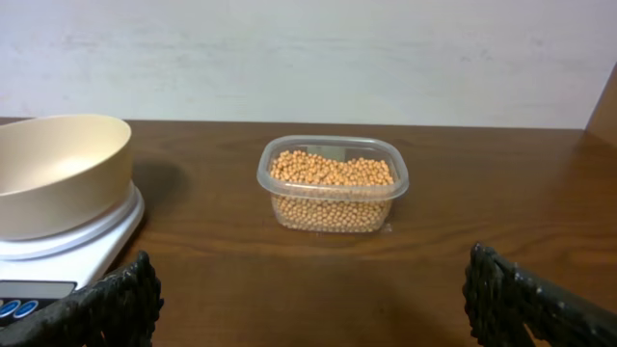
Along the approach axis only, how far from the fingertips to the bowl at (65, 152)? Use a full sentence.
The along-axis distance from the fingertips to the bowl at (65, 152) works out to 10.6 in.
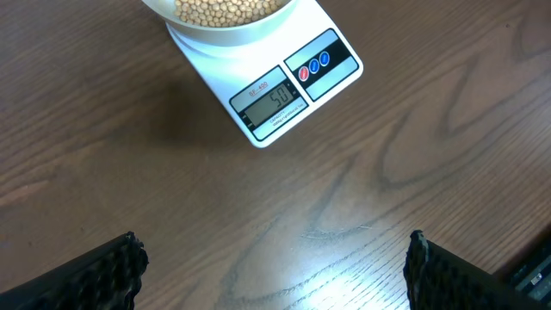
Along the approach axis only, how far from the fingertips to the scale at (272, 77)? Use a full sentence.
The along-axis distance from the fingertips to the scale at (272, 77) works out to 9.2 in.
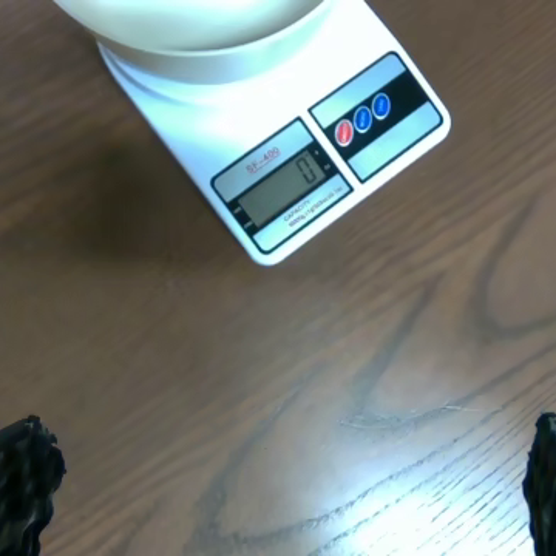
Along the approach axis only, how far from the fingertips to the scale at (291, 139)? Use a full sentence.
The along-axis distance from the fingertips to the scale at (291, 139) works out to 9.2 in.
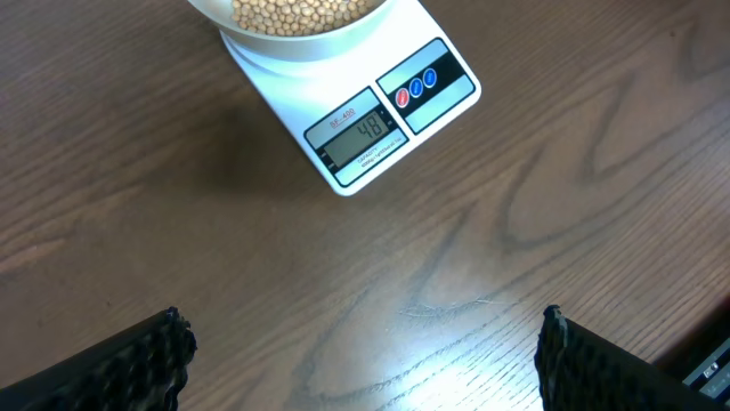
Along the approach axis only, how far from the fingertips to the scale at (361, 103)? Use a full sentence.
The along-axis distance from the fingertips to the scale at (361, 103) works out to 9.2 in.
